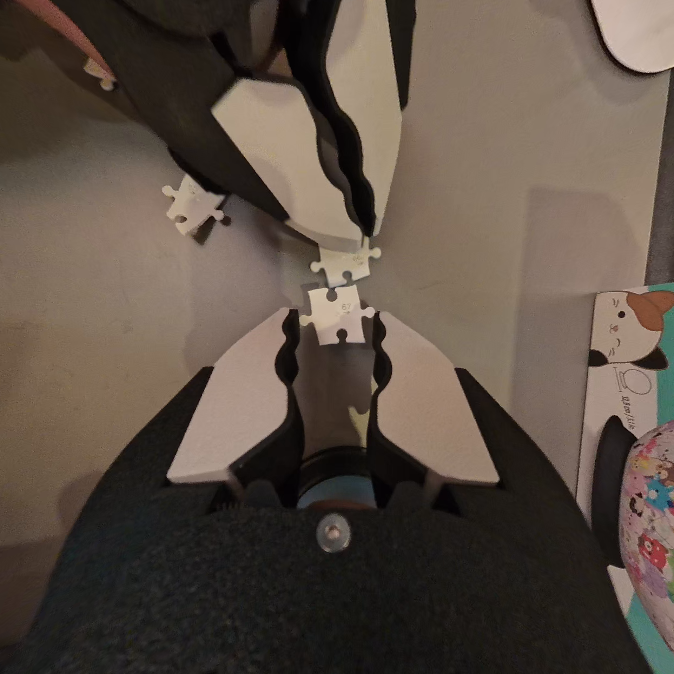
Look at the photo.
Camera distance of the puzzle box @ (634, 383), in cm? 14.6 centimetres
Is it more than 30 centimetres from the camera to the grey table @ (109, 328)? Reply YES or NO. NO
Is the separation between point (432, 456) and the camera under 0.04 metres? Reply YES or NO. NO
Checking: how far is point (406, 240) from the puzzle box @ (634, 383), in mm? 140 millimetres
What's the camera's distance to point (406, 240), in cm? 16.6 centimetres
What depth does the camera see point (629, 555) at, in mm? 142 millimetres
